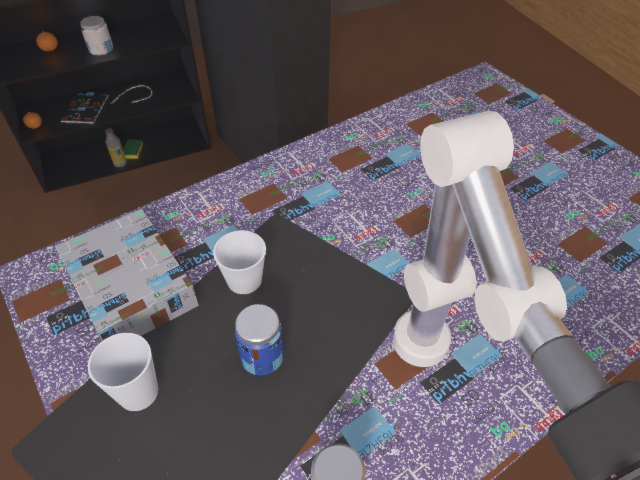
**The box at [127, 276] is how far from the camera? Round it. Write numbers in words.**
Ninety centimetres

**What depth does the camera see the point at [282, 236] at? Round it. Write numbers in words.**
One hundred four centimetres

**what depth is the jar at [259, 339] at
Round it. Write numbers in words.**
Seventy-seven centimetres

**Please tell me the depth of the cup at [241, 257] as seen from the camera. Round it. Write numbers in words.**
Ninety-seven centimetres

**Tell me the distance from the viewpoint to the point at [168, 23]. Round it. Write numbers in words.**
Two hundred sixteen centimetres

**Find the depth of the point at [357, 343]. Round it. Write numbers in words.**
Eighty-nine centimetres

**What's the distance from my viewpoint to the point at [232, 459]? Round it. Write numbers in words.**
Seventy-seven centimetres

